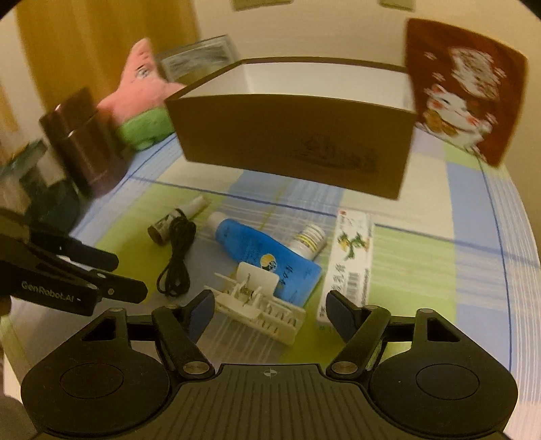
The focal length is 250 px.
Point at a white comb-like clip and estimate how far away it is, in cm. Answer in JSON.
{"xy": [249, 300], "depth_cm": 18.2}
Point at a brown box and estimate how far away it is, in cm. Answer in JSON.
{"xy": [333, 121], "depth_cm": 24.4}
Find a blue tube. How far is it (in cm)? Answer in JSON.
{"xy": [245, 243], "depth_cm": 24.5}
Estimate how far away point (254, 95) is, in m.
0.257
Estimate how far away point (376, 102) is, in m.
0.407
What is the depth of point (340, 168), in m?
0.290
